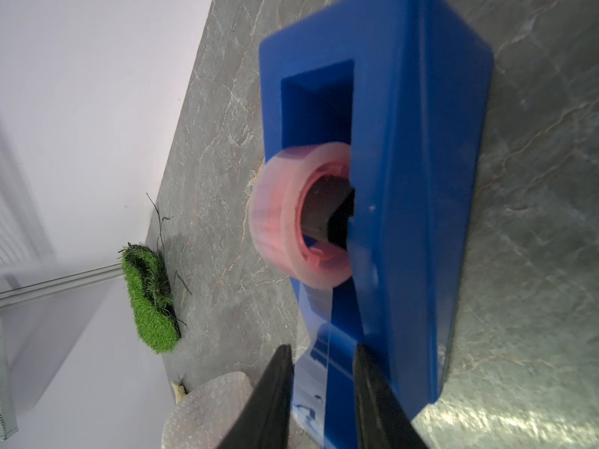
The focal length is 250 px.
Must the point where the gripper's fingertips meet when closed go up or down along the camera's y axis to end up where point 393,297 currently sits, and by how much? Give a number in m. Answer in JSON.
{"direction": "up", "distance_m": 0.028}

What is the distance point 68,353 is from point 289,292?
2.772 ft

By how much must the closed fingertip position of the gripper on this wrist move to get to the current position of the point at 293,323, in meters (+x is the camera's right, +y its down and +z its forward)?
(-0.013, 0.032, 0.127)

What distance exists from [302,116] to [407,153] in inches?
1.61

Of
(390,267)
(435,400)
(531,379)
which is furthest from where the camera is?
(435,400)

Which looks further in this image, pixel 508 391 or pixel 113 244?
pixel 113 244

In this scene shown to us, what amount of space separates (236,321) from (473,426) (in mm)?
259

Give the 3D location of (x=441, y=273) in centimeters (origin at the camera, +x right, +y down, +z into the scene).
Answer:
(5.5, 1.7, 9.2)

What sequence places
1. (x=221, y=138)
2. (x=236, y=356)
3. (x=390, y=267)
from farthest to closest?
(x=236, y=356) > (x=221, y=138) > (x=390, y=267)

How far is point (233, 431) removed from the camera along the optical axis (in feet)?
0.200

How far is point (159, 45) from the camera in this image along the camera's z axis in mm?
276

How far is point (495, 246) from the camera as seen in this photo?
9.7cm

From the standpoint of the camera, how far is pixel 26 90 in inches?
11.16

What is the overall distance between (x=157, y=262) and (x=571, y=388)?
23.92 inches

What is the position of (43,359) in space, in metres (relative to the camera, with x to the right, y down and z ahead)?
(-0.658, 0.324, 0.719)

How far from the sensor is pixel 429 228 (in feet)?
0.258

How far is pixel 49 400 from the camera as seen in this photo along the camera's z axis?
0.700 m

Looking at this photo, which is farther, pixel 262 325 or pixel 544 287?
pixel 262 325

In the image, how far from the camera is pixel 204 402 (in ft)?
0.946

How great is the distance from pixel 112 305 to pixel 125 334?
0.303 feet

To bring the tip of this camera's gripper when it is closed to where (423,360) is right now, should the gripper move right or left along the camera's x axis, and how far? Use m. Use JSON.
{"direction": "right", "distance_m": 0.043}

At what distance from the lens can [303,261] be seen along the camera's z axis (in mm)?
79

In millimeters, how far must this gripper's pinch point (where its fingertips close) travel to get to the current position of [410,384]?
38

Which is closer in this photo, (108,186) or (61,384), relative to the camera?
(108,186)

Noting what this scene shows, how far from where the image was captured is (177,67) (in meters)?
0.303

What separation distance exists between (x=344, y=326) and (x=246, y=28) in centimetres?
21.8

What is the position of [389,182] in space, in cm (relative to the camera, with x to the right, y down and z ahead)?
(2.3, -1.0, 6.2)
